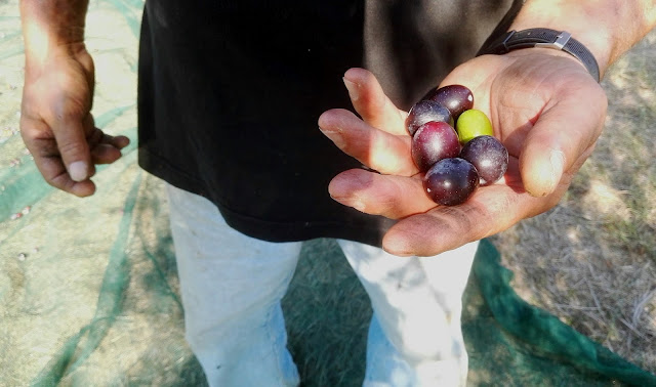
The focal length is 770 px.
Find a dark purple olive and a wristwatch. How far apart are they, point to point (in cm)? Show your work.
Dark purple olive: pixel (451, 181), depth ≈ 37.7 cm
Wristwatch: pixel (543, 41), depth ≈ 39.3 cm
Difference across the image ≈ 8.7 cm
Depth difference = 39.3 - 37.7 = 1.6 cm
Distance = √(difference across the image² + depth difference²) = √(8.7² + 1.6²) = 8.8 cm
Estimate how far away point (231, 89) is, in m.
0.378
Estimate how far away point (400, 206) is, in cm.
34.6
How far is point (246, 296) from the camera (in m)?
0.466
